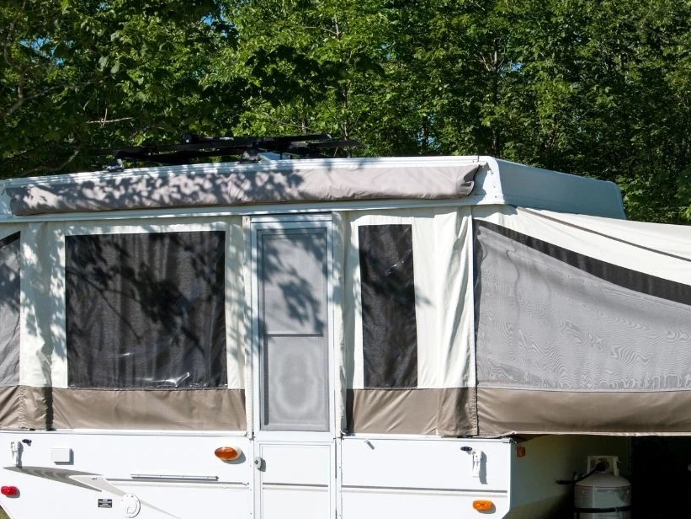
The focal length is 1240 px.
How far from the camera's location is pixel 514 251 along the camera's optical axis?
719 cm

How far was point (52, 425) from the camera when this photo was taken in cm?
838

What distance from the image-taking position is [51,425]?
8377 millimetres

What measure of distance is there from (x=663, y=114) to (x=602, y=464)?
1180 centimetres

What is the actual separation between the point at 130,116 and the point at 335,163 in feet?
12.4

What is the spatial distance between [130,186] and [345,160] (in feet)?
4.93

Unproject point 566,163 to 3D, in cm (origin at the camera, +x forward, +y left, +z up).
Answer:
(1939, -346, 150)

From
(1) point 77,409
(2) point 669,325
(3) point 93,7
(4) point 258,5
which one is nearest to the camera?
(2) point 669,325

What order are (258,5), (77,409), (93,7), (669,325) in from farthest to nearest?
(258,5)
(93,7)
(77,409)
(669,325)

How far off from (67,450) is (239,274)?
1693 millimetres

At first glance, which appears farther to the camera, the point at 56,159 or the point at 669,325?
the point at 56,159

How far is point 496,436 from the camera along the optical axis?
714cm

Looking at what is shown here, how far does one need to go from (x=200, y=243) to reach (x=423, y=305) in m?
1.56

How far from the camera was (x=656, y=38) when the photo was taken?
792 inches

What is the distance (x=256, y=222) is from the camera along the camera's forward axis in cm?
782

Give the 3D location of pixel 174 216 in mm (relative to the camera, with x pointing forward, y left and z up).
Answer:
(8049, 1093, 277)

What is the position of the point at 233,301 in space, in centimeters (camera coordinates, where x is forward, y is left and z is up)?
(785, 70, -26)

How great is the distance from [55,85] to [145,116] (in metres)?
0.77

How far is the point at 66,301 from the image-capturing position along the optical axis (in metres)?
8.38

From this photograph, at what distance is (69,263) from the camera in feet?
27.5

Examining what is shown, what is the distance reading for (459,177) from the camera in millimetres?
7226

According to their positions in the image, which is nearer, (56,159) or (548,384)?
(548,384)

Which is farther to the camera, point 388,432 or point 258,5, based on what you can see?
point 258,5
